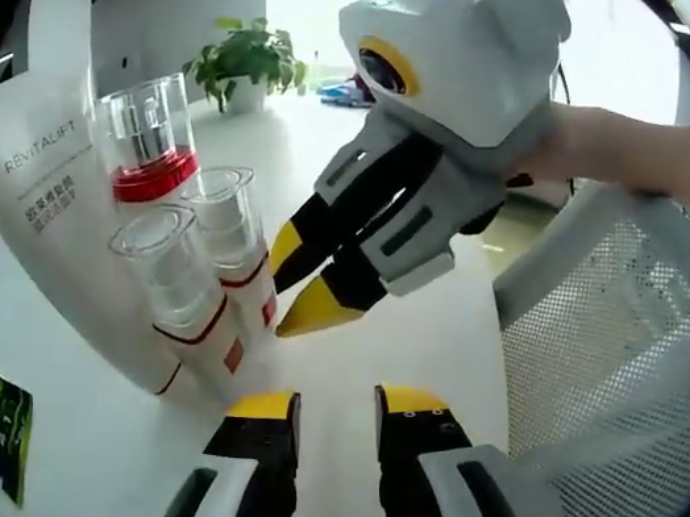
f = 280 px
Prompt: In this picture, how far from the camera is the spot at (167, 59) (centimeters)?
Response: Roughly 178.4 cm

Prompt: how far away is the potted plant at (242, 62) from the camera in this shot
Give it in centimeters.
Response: Roughly 63.2 cm

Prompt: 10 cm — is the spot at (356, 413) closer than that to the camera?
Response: No

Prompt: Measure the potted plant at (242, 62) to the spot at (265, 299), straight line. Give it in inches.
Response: Roughly 32.3 in

